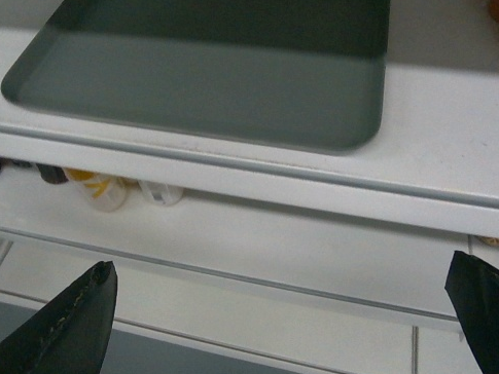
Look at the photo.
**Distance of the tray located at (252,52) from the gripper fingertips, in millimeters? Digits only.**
332

